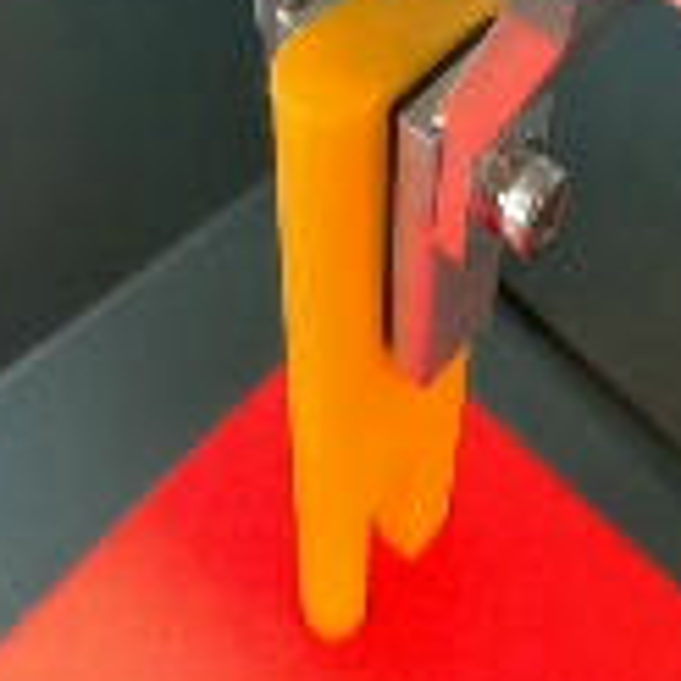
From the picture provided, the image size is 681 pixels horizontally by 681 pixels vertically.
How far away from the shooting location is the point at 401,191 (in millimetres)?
124

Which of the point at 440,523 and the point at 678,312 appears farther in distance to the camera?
the point at 678,312

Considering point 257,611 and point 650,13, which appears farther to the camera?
point 650,13

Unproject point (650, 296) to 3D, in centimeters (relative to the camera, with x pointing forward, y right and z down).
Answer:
(28.0, 10.0, -1.0)

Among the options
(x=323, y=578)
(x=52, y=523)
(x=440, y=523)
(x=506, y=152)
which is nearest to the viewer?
(x=506, y=152)

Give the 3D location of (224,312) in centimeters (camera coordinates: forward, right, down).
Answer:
(31.1, -4.1, -0.7)

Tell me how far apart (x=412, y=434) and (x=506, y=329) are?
0.15 metres

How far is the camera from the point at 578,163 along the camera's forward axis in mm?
297

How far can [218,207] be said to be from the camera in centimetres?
33.8

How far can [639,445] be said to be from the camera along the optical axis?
0.28 meters

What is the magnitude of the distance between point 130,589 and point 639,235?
0.18 m

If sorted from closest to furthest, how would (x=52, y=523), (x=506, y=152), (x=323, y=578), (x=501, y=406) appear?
1. (x=506, y=152)
2. (x=323, y=578)
3. (x=52, y=523)
4. (x=501, y=406)

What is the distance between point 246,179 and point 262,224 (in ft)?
0.06

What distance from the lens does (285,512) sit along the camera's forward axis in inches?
7.97

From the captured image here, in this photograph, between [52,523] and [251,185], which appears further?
[251,185]

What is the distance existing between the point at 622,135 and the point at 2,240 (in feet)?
0.67

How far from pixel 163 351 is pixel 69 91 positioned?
2.77 inches

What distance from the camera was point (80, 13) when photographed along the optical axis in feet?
0.93

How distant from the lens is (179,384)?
0.29 m

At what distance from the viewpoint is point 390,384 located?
0.15 metres

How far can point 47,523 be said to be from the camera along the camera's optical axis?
10.46 inches

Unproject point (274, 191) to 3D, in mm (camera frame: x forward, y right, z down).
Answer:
(345, -26, -43)
